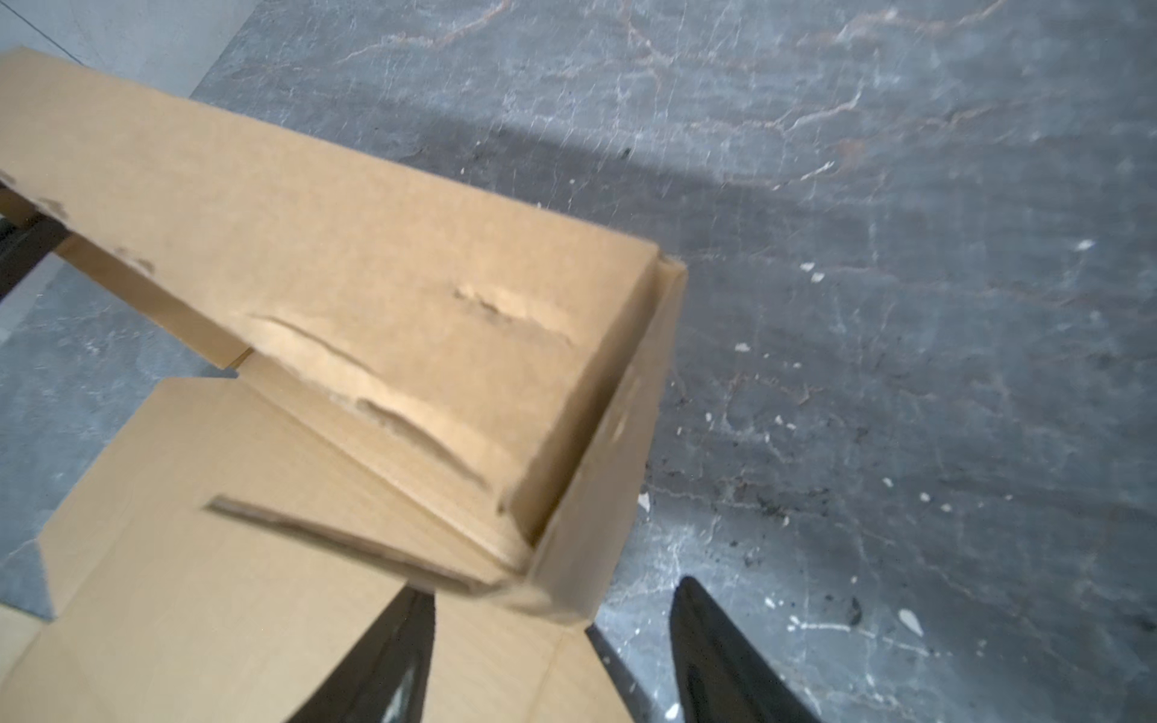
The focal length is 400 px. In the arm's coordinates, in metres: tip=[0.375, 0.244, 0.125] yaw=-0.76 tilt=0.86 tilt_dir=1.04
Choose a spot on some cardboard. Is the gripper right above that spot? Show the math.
Cardboard: at (452, 305)
Where the gripper would land: (608, 559)
Offset right in the image ≈ -0.008 m
Offset up in the image ≈ 0.050 m
Image right, in the arm's axes = (cos(yaw), sin(yaw)) = (cos(-0.76), sin(-0.76)) = (0.725, -0.689)
Image up, in the arm's axes = (-sin(yaw), cos(yaw)) = (0.689, 0.725)
Move = offset right · image right + offset up · image up = -0.008 · (0.725, -0.689) + 0.050 · (0.689, 0.725) = (0.029, 0.042) m
New position = tip + move = (0.375, 0.244) + (0.029, 0.042) = (0.404, 0.286) m
Length of the move = √(0.029² + 0.042²) = 0.051 m
Lined up (within 0.02 m)? 0.051 ≥ 0.02, so no
